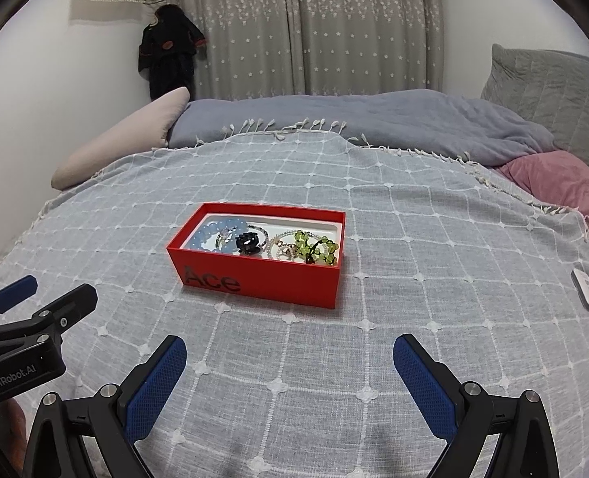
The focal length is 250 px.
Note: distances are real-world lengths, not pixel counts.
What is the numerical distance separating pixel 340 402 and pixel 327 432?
27 mm

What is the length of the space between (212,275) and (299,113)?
0.676 m

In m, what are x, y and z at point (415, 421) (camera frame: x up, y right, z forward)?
(-0.140, 0.098, 0.140)

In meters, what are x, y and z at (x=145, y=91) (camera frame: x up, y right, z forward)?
(1.398, -1.329, 1.692)

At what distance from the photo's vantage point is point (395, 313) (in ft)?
0.754

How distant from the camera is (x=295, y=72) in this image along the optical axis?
5.908 feet

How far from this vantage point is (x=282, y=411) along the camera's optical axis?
0.523 ft

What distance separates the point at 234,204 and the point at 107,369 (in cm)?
24.3

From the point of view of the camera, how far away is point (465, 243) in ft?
1.014

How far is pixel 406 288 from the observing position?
0.254m

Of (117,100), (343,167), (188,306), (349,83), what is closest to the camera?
(188,306)

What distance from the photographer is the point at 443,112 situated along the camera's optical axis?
85.7 centimetres

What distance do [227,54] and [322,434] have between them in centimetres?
248.3

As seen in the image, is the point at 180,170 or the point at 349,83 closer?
the point at 180,170

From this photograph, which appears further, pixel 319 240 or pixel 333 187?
pixel 333 187

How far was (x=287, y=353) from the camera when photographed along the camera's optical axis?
203 mm

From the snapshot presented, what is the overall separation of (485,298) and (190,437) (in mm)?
338

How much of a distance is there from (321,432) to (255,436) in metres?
0.051

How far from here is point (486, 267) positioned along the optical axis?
269 mm

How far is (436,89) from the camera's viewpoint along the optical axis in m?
1.693

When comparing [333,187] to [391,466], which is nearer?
[391,466]

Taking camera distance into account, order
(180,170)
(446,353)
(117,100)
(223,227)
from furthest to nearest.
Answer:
(117,100), (180,170), (223,227), (446,353)

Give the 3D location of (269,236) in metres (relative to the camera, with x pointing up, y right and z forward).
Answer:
(0.003, -0.028, 0.279)
